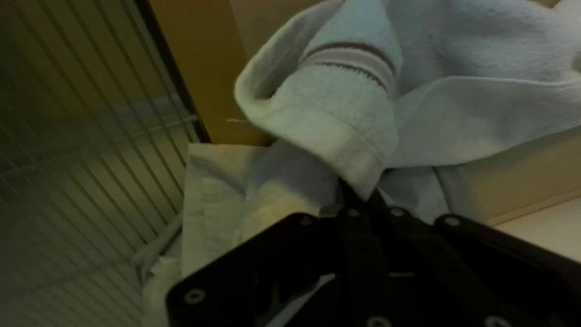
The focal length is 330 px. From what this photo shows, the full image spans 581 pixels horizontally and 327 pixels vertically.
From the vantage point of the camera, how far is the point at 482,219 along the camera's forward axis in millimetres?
423

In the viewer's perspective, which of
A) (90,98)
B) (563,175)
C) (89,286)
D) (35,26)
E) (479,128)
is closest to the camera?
(35,26)

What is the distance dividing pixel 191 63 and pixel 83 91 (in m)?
0.08

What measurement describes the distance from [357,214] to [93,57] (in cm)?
19.5

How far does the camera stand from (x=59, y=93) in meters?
0.22

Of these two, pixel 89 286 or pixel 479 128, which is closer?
pixel 479 128

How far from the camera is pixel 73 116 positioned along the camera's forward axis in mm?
232

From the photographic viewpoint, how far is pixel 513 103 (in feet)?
0.82

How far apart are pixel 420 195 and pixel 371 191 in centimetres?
19.2

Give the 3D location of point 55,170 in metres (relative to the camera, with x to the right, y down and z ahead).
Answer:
(-0.180, 0.004, 0.254)

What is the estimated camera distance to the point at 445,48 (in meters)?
0.24

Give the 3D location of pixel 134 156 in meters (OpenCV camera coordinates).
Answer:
(-0.123, -0.007, 0.260)

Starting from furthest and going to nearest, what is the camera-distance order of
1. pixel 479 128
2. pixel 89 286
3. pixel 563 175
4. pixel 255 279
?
pixel 563 175, pixel 89 286, pixel 479 128, pixel 255 279

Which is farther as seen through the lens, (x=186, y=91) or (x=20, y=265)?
(x=20, y=265)

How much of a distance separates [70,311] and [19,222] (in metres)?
0.13

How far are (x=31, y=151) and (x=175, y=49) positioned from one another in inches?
5.26

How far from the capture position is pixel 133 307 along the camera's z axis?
37.1 cm

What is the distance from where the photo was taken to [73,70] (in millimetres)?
215

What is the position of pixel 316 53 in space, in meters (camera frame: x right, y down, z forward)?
(0.012, -0.055, 0.163)

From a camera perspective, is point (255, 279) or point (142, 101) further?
point (142, 101)

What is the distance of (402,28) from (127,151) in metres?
0.22

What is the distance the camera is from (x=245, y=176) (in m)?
0.25

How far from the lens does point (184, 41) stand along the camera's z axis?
21.0 cm
